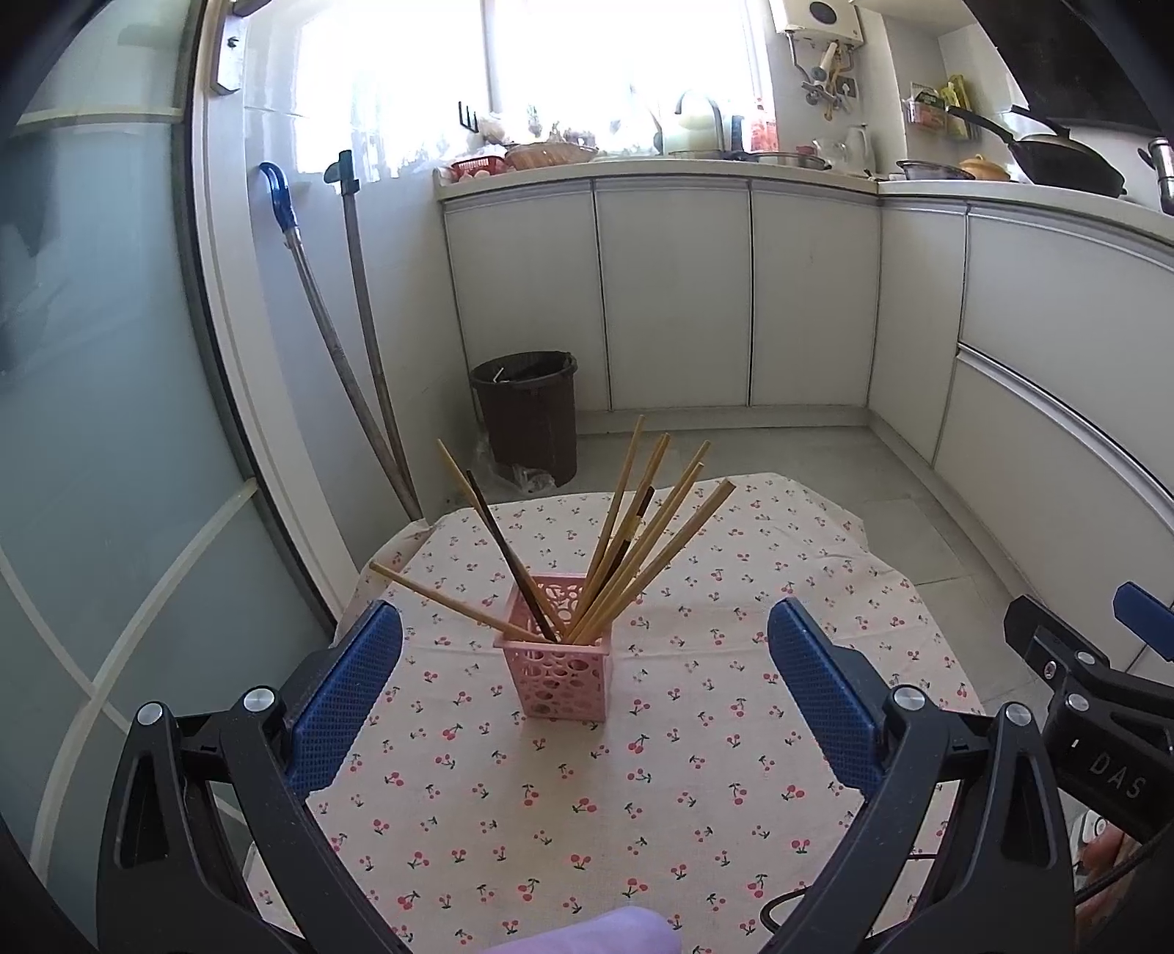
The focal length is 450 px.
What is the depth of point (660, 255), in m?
1.052
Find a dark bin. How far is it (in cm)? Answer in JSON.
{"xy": [523, 392], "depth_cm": 97.0}
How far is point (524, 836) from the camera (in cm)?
24.2
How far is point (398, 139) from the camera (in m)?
0.737
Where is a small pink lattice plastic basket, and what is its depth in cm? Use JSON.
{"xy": [556, 680], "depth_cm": 29.9}
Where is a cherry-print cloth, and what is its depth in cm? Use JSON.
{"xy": [486, 826], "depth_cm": 24.7}
